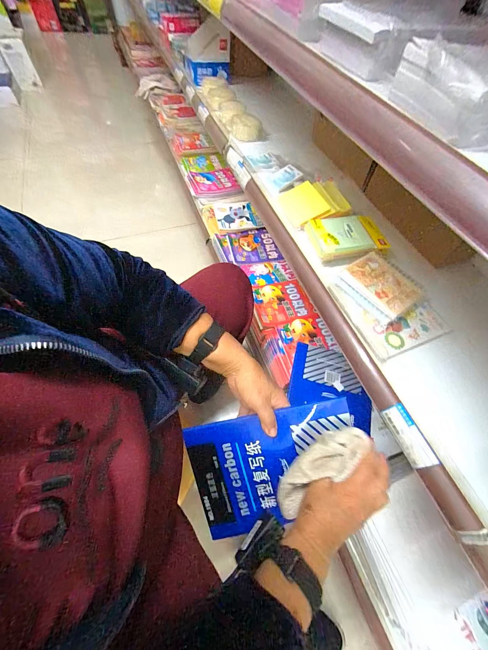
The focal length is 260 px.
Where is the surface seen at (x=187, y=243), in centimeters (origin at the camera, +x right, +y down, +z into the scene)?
(-28.6, -41.6, 130.7)

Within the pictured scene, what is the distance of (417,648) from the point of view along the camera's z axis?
0.44 meters

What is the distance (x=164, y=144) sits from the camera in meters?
2.23

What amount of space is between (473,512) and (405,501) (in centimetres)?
21.4

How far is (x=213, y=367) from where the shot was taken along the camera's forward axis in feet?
1.31

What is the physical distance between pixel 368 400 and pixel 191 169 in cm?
119.5

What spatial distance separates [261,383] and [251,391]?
0.062 feet

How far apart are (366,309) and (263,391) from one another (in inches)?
8.67

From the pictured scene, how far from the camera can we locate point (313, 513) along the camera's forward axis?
31.8 cm

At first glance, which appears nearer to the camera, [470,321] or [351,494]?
[351,494]

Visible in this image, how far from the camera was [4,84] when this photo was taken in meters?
1.80

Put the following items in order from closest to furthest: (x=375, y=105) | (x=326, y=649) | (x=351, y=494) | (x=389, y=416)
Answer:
(x=375, y=105)
(x=351, y=494)
(x=389, y=416)
(x=326, y=649)

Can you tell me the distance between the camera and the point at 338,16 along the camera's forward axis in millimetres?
316

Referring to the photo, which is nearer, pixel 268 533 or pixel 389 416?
pixel 268 533

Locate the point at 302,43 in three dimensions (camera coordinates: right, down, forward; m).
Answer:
(0.083, -0.398, 0.362)

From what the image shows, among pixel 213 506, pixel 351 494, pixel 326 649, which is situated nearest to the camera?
pixel 351 494

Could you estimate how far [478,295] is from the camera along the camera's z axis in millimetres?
592

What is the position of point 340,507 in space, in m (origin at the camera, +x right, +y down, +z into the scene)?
(0.118, 0.224, 0.314)

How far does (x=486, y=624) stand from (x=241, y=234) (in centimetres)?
104.9

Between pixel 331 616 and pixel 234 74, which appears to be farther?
pixel 234 74

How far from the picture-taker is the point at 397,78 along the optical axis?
267 mm

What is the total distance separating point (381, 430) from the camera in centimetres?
56.3

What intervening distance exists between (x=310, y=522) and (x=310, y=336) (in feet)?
1.40
